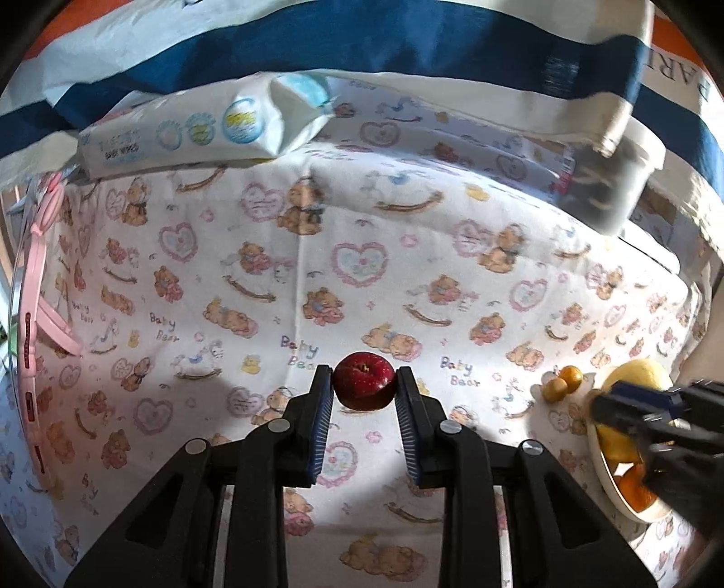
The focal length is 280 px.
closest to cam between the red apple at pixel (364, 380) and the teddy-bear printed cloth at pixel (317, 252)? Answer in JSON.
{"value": "red apple"}
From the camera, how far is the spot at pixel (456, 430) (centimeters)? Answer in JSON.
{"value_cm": 7.6}
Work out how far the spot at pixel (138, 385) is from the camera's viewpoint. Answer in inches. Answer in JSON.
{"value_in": 6.4}
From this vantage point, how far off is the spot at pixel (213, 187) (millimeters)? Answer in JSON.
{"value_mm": 146}
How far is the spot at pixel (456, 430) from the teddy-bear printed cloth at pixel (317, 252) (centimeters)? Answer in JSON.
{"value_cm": 13.4}
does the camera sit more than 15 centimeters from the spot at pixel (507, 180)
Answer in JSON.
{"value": true}
